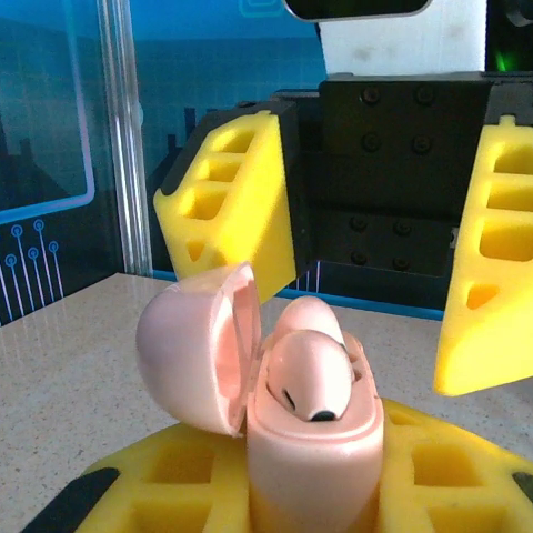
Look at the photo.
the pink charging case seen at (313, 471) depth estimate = 2in.
